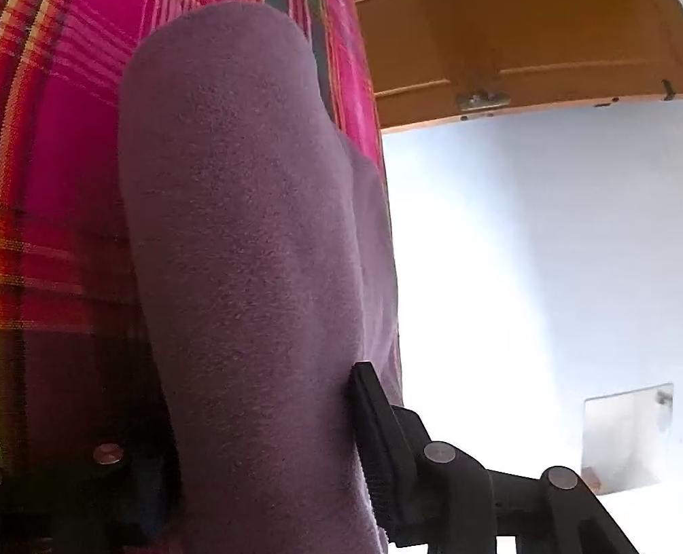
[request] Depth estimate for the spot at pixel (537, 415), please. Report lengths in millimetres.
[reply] About 1568 mm.
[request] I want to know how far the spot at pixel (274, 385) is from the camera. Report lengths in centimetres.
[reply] 9 cm.
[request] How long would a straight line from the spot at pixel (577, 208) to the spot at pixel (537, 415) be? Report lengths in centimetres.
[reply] The distance is about 86 cm.
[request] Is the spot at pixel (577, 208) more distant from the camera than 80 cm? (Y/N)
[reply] Y
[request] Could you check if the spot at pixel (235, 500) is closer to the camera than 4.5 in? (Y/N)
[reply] Y
